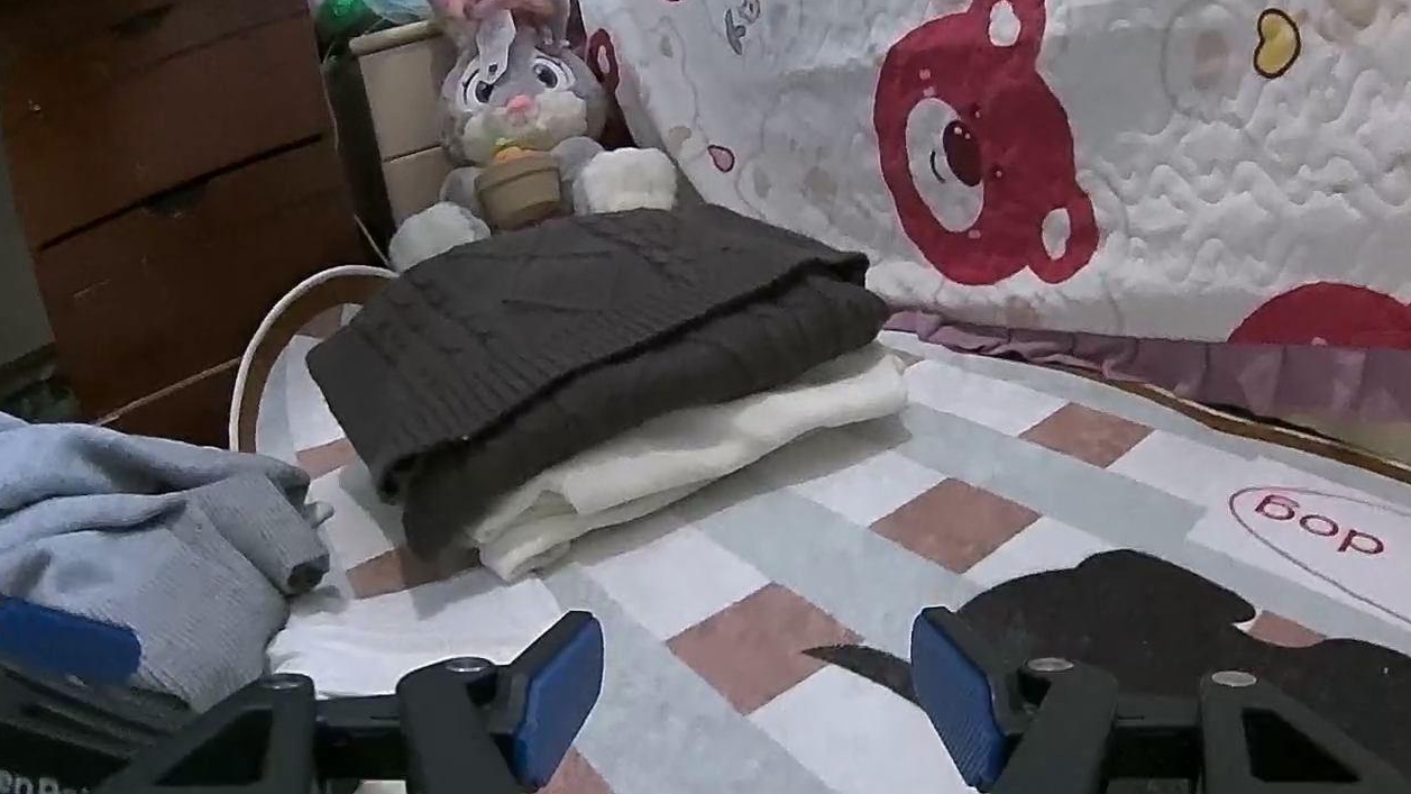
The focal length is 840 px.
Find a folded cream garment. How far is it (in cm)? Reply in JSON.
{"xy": [715, 448], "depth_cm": 47.6}
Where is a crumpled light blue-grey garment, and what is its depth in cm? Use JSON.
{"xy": [86, 527], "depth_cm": 34.8}
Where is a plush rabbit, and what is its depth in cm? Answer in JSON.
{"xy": [519, 111], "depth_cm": 85.4}
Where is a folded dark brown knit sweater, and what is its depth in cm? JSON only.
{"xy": [592, 325], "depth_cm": 48.4}
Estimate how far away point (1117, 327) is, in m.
0.56
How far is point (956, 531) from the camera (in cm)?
43.6
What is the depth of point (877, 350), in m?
0.54
